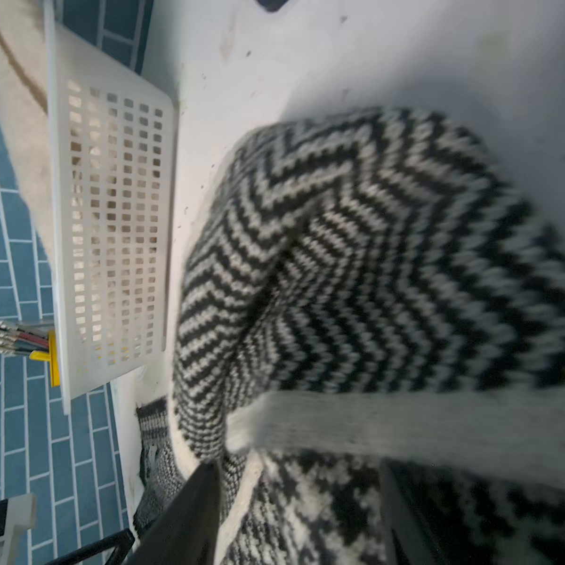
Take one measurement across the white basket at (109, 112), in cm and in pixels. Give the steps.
Actual size ≈ 10.3 cm
Opposite edges: (54, 207), (170, 204)
Size in pixels = √((170 − 54)² + (207 − 204)²) = 116 px
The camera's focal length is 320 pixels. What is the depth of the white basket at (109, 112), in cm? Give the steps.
Distance from the camera = focal length × actual size / size in pixels = 320 × 10.3 / 116 = 28.4 cm
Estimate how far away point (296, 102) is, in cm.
17.6
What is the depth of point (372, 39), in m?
0.134
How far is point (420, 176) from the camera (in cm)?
9.2
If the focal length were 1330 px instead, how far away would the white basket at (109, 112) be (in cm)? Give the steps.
Distance from the camera = focal length × actual size / size in pixels = 1330 × 10.3 / 116 = 118.1 cm
